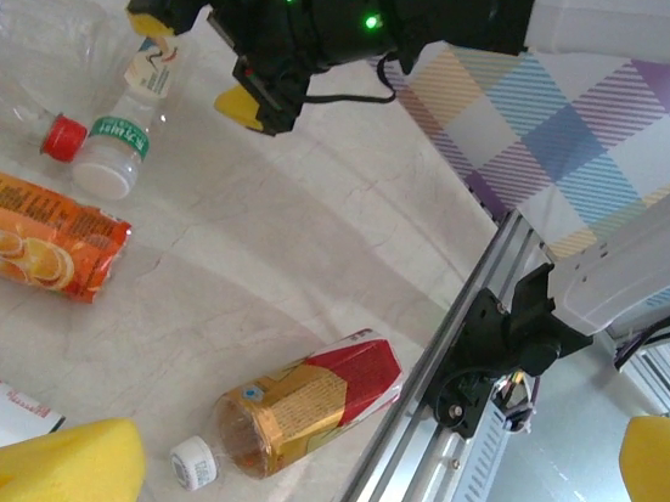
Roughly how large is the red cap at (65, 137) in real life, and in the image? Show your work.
Real span ≈ 3.0 cm
Edges: (55, 158), (74, 120)
Span in the image = √((74 − 55)² + (158 − 120)²) = 42 px
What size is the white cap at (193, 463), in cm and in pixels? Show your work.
Real span ≈ 2.8 cm
Edges: (183, 442), (204, 484)
Span in the image = √((204 − 183)² + (484 − 442)²) = 47 px
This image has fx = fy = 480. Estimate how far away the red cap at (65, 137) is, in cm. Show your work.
Depth = focal length × real span ÷ span in the image = 480 × 3.0 ÷ 42 = 34.3 cm
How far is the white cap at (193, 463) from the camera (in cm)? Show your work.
Depth = focal length × real span ÷ span in the image = 480 × 2.8 ÷ 47 = 28.6 cm
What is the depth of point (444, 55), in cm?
70.9
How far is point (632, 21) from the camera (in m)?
0.255
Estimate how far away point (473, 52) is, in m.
0.691
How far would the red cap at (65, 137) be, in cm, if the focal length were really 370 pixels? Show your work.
Depth = focal length × real span ÷ span in the image = 370 × 3.0 ÷ 42 = 26.4 cm
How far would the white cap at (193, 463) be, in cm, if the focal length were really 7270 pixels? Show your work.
Depth = focal length × real span ÷ span in the image = 7270 × 2.8 ÷ 47 = 433.1 cm
